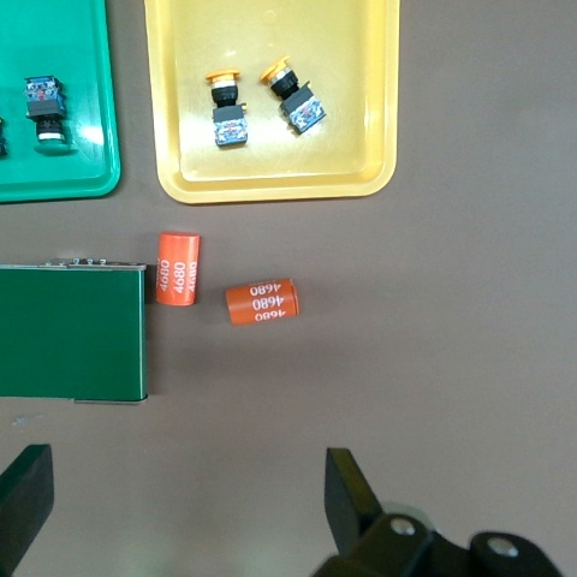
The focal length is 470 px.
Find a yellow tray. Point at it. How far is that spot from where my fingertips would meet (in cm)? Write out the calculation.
Where the fingertips would meet: pixel (193, 459), depth ≈ 16.4 cm
Yellow tray: pixel (339, 42), depth ≈ 51.1 cm
Forward = object depth − fingertip depth = 51.1 − 16.4 = 34.7 cm
Right of the fingertips ≈ 13.8 cm
Down from the fingertips ≈ -33.4 cm
Straight-line distance = √(forward² + right² + down²) = √(34.7² + 13.8² + (-33.4)²) = 50.1 cm
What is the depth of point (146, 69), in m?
0.520
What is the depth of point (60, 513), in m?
0.637
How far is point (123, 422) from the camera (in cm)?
60.7
